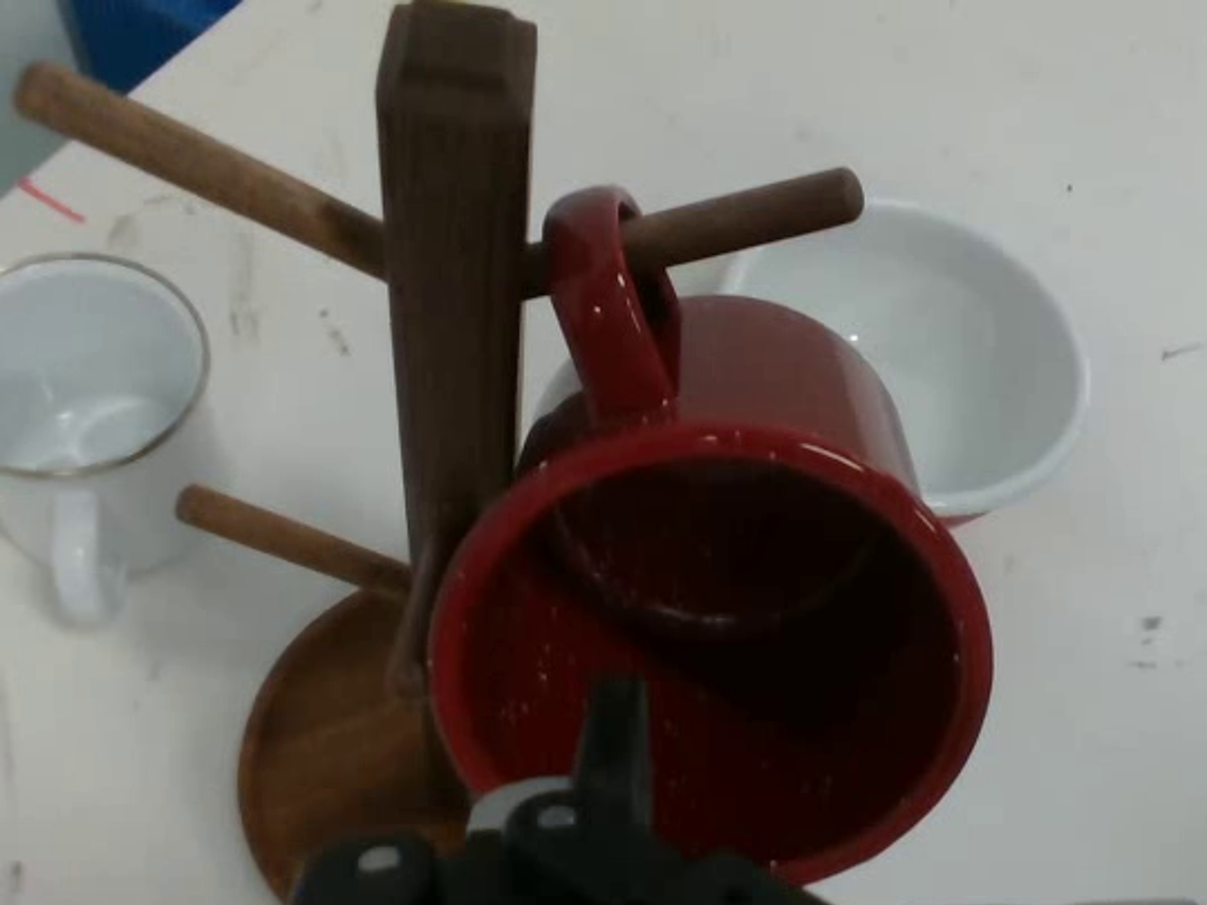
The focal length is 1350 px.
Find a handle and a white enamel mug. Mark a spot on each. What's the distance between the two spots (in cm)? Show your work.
Handle: at (86, 565), depth ≈ 43.4 cm
White enamel mug: at (106, 431), depth ≈ 49.6 cm
Offset in the image plane ≈ 5.2 cm
Depth offset = 49.6 − 43.4 = 6.2 cm
Straight-line distance = √(offset in the image plane² + depth offset²) = √(5.2² + 6.2²) = 8.1 cm
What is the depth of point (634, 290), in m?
0.238
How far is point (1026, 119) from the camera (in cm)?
68.9
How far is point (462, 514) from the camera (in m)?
0.284
